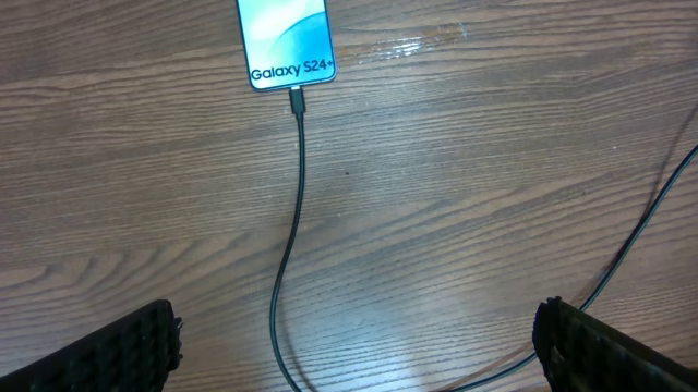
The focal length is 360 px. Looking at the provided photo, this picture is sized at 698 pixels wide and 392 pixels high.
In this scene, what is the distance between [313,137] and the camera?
0.314 metres

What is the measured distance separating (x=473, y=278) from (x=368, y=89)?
0.197 meters

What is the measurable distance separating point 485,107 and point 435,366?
0.245 meters

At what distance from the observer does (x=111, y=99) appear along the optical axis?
12.06 inches

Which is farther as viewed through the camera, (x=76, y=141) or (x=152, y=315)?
(x=76, y=141)

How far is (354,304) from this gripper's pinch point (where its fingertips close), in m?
0.240

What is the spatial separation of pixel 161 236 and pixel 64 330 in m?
0.126

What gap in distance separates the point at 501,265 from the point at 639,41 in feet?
0.776

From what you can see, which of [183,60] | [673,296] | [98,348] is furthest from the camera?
[673,296]

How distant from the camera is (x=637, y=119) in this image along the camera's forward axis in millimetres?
321

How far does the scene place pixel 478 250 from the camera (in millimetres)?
326

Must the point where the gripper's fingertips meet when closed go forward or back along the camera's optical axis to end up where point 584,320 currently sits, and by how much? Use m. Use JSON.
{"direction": "back", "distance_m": 0.019}

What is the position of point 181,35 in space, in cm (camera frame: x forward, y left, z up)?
(30.4, 14.5, 14.0)

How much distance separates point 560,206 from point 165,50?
14.94 inches

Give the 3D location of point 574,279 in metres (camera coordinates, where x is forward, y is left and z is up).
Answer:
(0.331, -0.211, -0.078)

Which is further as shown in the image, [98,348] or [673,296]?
[673,296]

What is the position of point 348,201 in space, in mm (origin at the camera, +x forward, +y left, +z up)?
(319, 1, -5)

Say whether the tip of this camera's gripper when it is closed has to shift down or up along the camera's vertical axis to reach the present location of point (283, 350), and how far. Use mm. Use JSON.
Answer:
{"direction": "down", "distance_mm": 109}

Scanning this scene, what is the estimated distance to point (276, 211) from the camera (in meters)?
0.318

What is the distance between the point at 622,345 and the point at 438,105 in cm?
27.3

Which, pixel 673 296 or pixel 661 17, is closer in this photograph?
pixel 661 17

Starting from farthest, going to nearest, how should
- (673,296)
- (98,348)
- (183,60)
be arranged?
(673,296), (183,60), (98,348)

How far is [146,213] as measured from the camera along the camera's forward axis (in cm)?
31.5

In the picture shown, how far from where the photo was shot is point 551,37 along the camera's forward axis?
313 mm

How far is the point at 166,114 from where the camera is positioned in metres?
0.309

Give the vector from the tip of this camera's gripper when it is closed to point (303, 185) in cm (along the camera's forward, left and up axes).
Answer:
(22.0, 4.0, 4.3)

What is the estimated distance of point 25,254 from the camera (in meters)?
0.315
